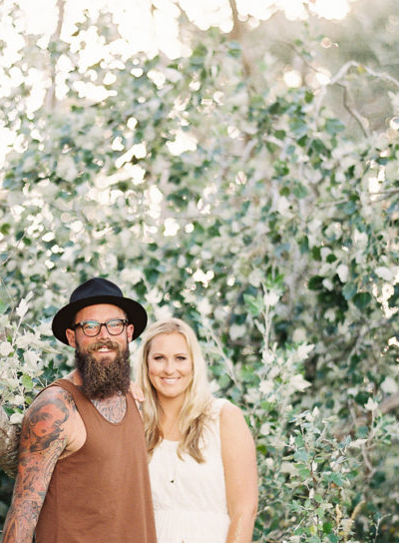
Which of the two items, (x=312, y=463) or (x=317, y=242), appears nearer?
(x=312, y=463)

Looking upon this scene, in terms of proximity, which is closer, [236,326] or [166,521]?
[166,521]

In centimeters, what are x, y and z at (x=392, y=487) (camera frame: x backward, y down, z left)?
(-637, 157, -141)

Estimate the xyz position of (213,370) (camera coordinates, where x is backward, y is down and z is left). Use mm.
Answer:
(-4398, 499, -74)

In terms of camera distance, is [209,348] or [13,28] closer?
[209,348]

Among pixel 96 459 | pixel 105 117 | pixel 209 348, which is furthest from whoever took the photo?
pixel 105 117

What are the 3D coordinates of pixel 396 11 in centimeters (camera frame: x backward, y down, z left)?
(-1194, -329, -250)

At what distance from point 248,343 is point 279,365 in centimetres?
130

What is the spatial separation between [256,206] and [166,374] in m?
1.84

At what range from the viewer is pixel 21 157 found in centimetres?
512

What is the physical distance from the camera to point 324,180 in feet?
16.9

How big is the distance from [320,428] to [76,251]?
5.90 feet

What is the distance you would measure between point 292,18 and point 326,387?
5.95 m

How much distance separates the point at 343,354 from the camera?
5571 mm

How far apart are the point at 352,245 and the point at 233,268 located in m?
0.66

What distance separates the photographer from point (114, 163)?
203 inches

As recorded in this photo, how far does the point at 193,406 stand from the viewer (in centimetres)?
357

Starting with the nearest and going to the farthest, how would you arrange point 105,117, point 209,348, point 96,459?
1. point 96,459
2. point 209,348
3. point 105,117

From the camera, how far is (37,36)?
17.8 ft

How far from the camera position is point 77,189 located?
5.06 metres

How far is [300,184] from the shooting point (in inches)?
197

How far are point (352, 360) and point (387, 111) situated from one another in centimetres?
551

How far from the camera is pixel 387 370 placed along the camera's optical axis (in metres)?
5.50
